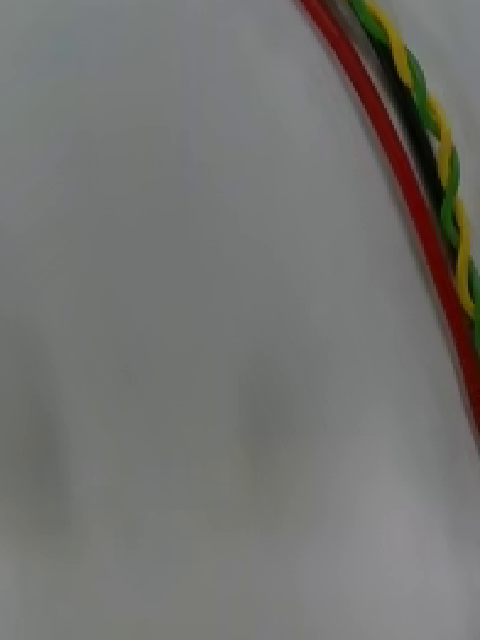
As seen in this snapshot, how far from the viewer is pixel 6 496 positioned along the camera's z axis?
125 millimetres

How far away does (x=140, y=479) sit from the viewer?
122mm

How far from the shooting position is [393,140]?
100 millimetres

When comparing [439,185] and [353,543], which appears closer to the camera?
[439,185]

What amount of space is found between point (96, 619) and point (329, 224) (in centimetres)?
6.3

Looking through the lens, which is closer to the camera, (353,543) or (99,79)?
(99,79)

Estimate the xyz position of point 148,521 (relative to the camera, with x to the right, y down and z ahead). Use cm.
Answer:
(-1.1, 2.5, 12.4)

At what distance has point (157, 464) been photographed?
0.120 meters

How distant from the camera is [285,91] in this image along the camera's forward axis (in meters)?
0.101

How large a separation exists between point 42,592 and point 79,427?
2.6cm

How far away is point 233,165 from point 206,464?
0.038m

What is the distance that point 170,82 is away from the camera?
101 mm

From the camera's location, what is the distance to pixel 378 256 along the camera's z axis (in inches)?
4.21

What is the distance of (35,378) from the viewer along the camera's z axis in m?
0.117

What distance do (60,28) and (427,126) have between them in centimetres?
3.9

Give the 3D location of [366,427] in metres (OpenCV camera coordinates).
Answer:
(0.015, 0.013, 0.116)

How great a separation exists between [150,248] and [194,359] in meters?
0.014

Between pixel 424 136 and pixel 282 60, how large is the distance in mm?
17

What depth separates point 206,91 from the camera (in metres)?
0.101

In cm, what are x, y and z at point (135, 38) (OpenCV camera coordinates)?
(-1.1, -2.9, 10.0)
